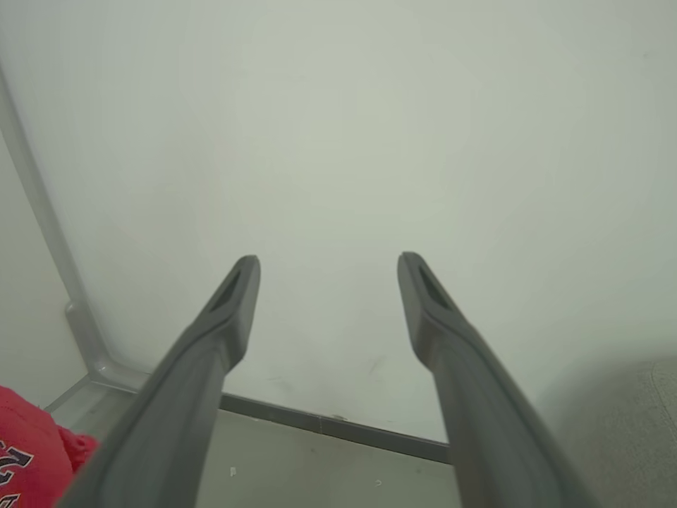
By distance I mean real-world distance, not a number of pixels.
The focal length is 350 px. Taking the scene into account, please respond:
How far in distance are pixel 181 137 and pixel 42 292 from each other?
0.42 m

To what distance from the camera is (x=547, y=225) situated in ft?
1.29

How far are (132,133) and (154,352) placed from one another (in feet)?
1.46

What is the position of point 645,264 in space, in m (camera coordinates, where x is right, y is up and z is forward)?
(0.324, -0.011, 0.384)

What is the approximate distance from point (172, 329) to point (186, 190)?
30.0 cm

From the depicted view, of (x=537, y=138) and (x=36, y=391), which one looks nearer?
(x=537, y=138)

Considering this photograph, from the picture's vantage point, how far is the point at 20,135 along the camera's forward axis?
1.754ft

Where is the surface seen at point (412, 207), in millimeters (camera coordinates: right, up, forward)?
(88, 56, 426)

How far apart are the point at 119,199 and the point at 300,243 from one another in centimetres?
32.1

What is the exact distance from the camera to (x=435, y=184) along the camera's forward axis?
0.41 m

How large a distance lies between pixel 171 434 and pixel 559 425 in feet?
1.99

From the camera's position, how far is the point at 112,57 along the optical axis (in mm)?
440

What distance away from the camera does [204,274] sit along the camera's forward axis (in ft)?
1.87

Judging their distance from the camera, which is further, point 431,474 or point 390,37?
point 431,474

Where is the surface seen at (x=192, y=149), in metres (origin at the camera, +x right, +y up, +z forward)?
(-0.203, 0.146, 0.470)

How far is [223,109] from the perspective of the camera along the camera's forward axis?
43.3cm

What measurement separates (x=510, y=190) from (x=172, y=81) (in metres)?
0.43

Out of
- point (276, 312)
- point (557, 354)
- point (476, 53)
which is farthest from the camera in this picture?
point (276, 312)

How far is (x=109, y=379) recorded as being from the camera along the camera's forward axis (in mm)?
678

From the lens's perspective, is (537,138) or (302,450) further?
(302,450)

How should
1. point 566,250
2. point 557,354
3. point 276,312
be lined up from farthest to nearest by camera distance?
point 276,312
point 557,354
point 566,250

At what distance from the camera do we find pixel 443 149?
15.22 inches

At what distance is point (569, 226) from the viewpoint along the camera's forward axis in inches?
15.27
